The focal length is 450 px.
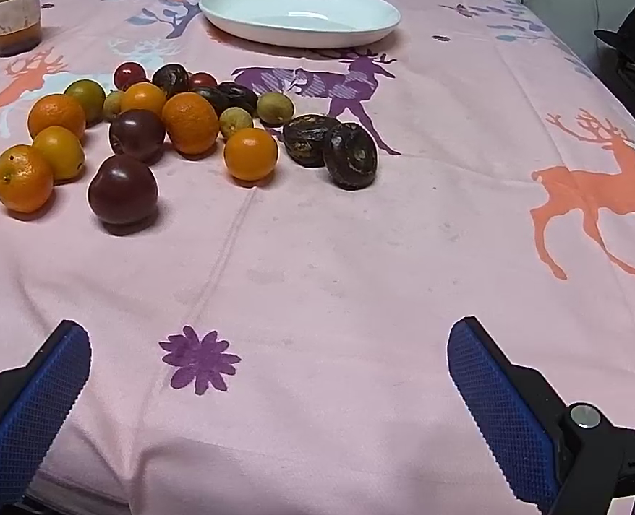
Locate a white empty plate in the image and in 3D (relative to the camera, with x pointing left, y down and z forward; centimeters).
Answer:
(299,14), at (1.9, -33.0, 54.2)

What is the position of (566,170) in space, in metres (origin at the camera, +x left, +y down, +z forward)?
(-0.210, -0.065, 0.326)

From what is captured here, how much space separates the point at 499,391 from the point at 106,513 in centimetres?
16.5

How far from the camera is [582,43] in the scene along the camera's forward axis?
1179 millimetres

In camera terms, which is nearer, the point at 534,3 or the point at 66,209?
the point at 66,209

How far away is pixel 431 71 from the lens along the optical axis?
44.2 cm

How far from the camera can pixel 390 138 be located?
338mm

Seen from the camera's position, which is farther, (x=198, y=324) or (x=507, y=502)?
(x=198, y=324)

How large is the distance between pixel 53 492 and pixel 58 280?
10.9 centimetres

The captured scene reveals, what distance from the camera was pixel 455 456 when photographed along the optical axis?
15.6cm

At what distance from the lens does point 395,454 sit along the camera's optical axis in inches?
6.15

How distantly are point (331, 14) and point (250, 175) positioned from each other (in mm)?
396

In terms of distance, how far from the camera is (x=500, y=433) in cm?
8.6

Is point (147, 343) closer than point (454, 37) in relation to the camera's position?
Yes

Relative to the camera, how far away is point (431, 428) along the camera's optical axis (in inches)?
6.50

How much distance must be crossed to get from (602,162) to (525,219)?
143 mm

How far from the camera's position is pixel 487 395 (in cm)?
9.4

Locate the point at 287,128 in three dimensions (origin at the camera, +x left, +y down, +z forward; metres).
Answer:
(0.020, -0.090, 0.304)

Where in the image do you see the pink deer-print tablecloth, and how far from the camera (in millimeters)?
(341, 284), 225 millimeters
